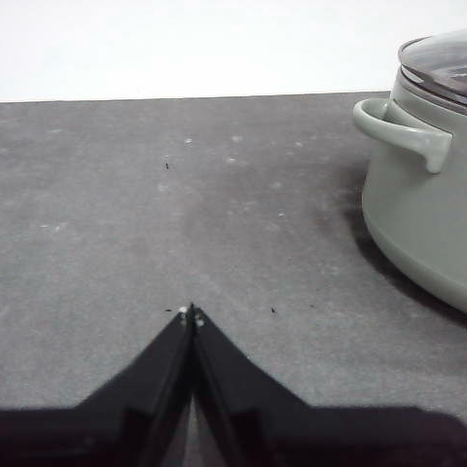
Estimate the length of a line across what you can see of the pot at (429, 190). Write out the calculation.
Physical size ~ 18.3 cm
Edge pixels: (424, 39), (424, 287)
Apparent size = 287 - 39 = 248 px
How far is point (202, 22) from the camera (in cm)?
69.2
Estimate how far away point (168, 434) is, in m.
0.09
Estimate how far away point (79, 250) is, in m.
0.37
